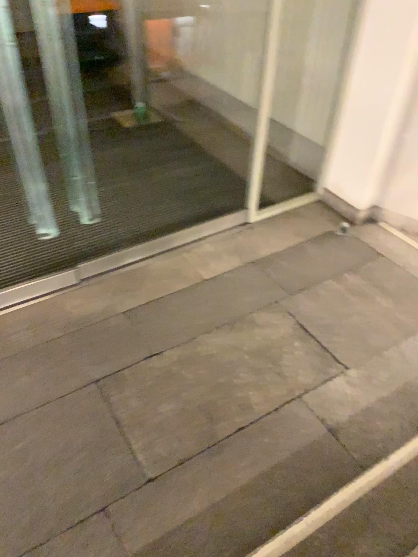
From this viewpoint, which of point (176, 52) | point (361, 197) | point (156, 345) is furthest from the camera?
point (176, 52)

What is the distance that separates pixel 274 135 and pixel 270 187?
1.76 feet

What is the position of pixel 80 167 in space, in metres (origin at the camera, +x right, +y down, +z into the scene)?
(-0.65, -0.53, 2.33)

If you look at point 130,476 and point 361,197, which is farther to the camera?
point 361,197

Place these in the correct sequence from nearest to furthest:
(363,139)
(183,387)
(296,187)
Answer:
1. (183,387)
2. (363,139)
3. (296,187)

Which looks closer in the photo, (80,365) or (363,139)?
(80,365)

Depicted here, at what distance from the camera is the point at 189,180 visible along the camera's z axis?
3676mm

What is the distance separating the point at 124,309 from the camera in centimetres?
255

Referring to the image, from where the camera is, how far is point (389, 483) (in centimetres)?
168

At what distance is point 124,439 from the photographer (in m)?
1.95

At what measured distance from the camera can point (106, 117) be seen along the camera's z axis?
15.0 feet

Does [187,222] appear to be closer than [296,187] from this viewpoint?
Yes

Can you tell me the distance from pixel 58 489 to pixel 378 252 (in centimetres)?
233

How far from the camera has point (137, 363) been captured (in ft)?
7.45

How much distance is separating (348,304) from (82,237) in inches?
68.7

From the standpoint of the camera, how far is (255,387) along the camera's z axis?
2.18 meters

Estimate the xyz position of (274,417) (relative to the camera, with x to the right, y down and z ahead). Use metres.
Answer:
(0.30, 0.65, 2.05)

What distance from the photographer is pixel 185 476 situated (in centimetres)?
183

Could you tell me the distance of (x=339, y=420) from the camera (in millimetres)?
2049

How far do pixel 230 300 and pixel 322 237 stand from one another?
3.02ft

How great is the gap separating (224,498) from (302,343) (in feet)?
2.99

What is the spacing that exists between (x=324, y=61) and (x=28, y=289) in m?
2.55

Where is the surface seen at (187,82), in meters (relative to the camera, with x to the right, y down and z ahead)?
(-0.22, -1.98, 4.77)
